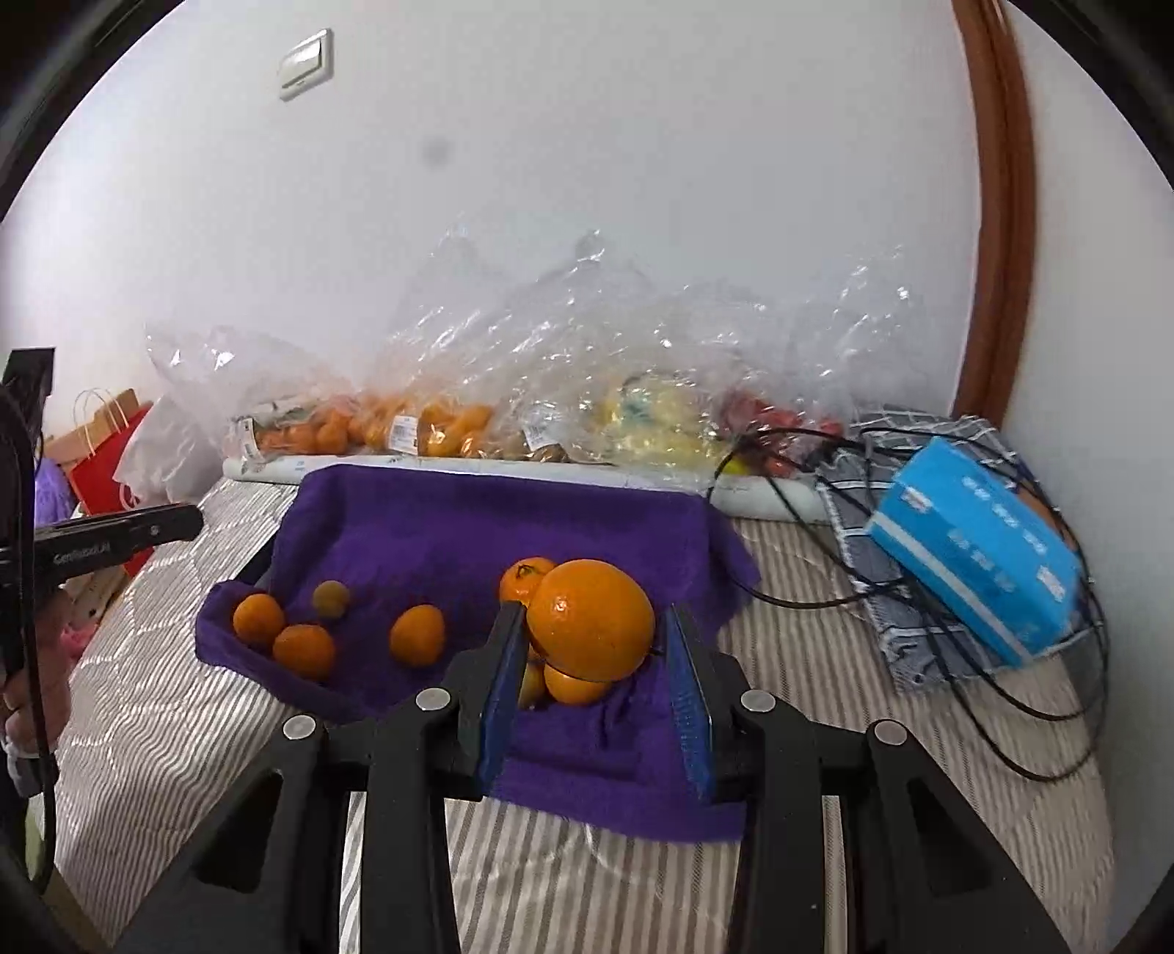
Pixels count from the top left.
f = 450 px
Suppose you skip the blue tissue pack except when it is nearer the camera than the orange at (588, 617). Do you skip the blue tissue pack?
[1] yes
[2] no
1
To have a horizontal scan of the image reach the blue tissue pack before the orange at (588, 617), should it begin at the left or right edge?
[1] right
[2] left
1
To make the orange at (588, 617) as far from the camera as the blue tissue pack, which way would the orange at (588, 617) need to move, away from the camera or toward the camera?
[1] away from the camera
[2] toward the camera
1
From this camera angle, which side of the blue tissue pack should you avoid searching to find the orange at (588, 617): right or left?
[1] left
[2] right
2
